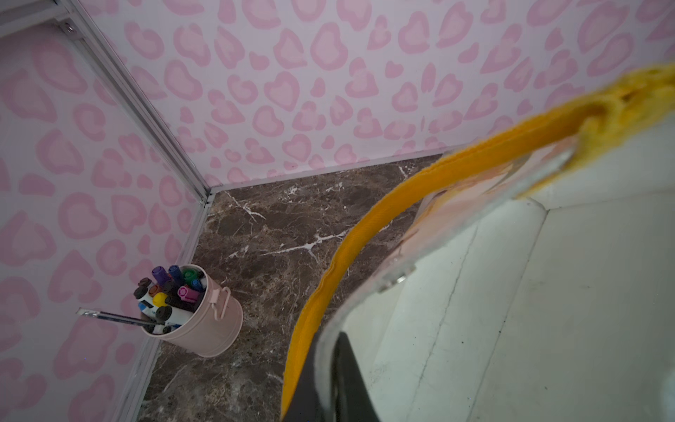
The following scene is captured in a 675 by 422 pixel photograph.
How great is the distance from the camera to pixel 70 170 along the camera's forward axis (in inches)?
14.88

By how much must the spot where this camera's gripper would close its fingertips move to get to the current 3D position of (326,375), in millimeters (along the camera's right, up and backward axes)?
(-1, 8, 30)

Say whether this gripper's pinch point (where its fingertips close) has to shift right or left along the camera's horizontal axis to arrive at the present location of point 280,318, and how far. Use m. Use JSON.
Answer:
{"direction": "left", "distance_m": 0.083}

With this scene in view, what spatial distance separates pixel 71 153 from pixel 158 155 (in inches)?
6.76

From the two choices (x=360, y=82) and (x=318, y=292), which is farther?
(x=360, y=82)

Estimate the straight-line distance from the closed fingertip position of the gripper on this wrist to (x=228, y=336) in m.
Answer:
0.35

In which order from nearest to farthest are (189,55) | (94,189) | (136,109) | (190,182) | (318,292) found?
1. (318,292)
2. (94,189)
3. (189,55)
4. (136,109)
5. (190,182)

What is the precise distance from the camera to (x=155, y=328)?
30.0cm

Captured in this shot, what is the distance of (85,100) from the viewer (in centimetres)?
40.6

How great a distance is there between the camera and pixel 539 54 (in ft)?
1.52

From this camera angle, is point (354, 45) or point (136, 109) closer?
point (354, 45)

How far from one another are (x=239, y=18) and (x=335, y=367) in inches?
20.36

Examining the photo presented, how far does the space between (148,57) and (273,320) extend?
0.51 m

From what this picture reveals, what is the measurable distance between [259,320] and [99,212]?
33.2 cm

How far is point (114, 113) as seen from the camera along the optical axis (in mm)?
455

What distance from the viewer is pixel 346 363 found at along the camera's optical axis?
0.07 meters

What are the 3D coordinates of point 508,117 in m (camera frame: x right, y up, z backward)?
(0.421, 0.205, -0.556)

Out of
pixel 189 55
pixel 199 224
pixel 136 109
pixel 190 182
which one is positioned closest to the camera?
pixel 189 55

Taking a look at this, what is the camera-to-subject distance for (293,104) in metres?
0.52

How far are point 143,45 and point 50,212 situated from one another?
0.31 metres

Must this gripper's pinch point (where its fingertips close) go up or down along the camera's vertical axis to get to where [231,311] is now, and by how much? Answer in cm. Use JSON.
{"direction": "down", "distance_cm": 9.8}

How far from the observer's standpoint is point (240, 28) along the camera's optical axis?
1.378ft

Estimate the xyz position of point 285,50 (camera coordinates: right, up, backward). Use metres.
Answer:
(-0.084, 0.283, -0.446)

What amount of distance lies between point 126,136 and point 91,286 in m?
0.27

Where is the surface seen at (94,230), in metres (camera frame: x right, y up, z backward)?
(-0.402, -0.033, -0.402)

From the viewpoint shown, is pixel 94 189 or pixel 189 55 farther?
pixel 189 55

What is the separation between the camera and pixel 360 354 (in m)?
0.14
